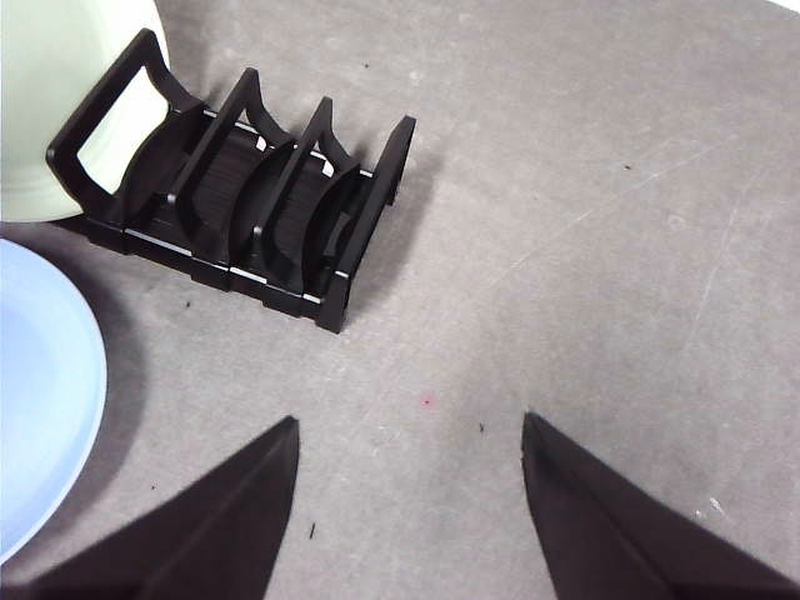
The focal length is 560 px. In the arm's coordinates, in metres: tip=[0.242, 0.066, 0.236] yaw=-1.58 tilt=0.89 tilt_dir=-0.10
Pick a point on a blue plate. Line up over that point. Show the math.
Blue plate: pixel (54, 355)
Spot straight below the gripper: (361, 543)
Offset right in the picture ≈ -0.174 m
Offset up in the picture ≈ 0.088 m
Picture right, in the arm's axes = (cos(yaw), sin(yaw)) = (cos(-1.58), sin(-1.58)) = (-0.009, -1.000)
Picture up, in the arm's axes = (-sin(yaw), cos(yaw)) = (1.000, -0.009)
Move = offset right × picture right + offset up × picture up = -0.174 × (-0.009, -1.000) + 0.088 × (1.000, -0.009) = (0.090, 0.173) m
New position = tip + move = (0.242, 0.066) + (0.090, 0.173) = (0.332, 0.239) m
Length of the move = √(0.090² + 0.173²) = 0.195 m
Lined up before the move (within 0.02 m)? 0.195 ≥ 0.02, so no
